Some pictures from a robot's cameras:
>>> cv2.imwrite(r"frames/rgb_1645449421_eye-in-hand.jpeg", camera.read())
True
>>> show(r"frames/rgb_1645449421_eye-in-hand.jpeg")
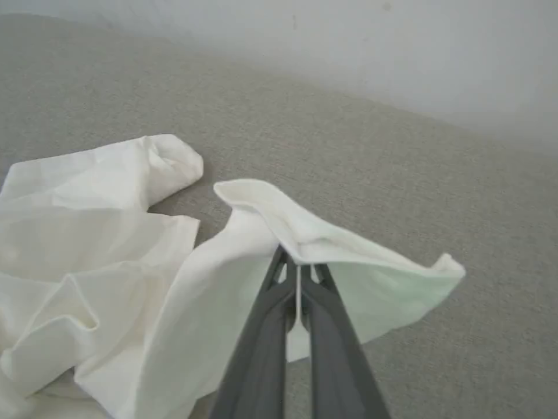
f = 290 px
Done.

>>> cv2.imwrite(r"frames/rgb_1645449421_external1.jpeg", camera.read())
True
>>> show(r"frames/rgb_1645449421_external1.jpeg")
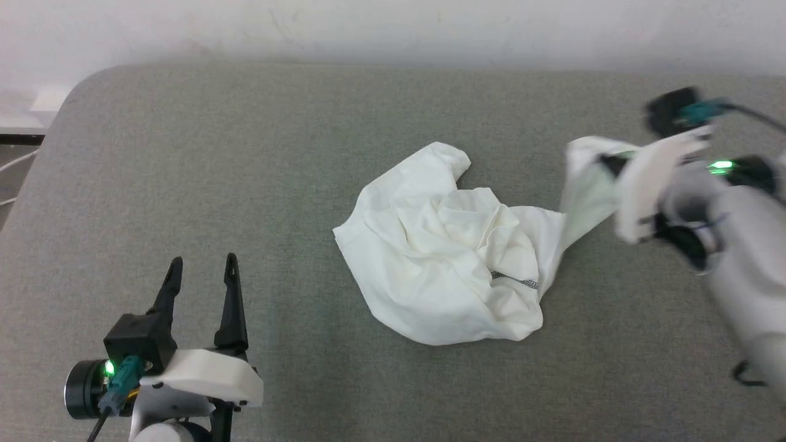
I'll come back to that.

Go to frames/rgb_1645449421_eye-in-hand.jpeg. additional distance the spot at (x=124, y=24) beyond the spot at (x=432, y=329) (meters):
0.338
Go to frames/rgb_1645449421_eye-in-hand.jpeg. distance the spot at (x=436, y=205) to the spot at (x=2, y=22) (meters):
0.700
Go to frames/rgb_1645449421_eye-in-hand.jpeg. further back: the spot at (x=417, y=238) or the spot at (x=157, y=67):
spot at (x=157, y=67)
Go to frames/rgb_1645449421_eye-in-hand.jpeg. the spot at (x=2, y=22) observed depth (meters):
0.465
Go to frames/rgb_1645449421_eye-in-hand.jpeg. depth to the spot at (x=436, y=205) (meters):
0.247
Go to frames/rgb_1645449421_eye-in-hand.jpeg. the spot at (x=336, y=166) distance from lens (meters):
0.270
